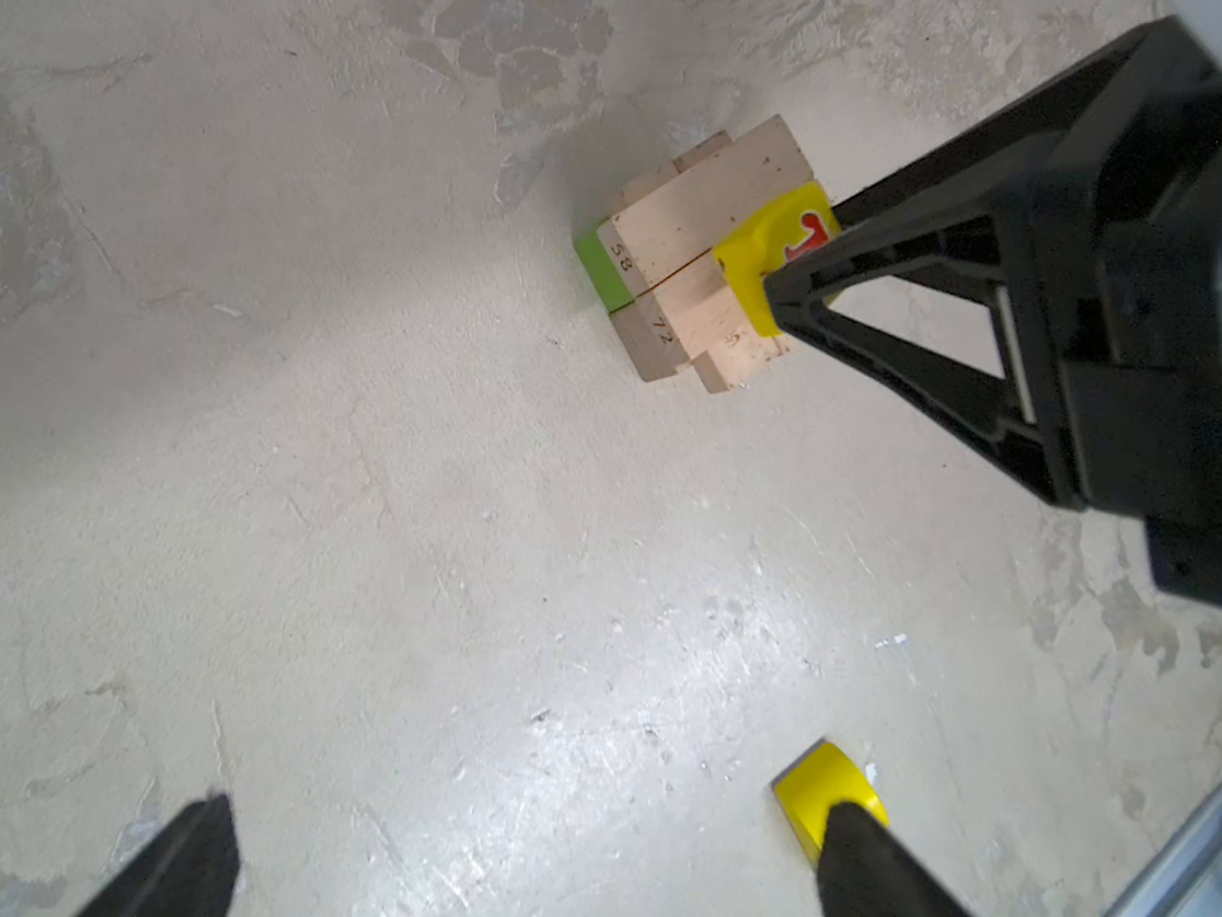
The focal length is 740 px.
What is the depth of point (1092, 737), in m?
0.321
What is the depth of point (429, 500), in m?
0.264
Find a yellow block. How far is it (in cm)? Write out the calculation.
Pixel: (821, 781)
Edge pixels: (788, 819), (865, 777)
Size in pixels = √((865 - 788)² + (819 - 777)²) = 88 px
Actual size ≈ 3.2 cm
Distance from the camera = focal length × actual size / size in pixels = 740 × 3.2 / 88 = 26.9 cm
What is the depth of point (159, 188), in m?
0.255
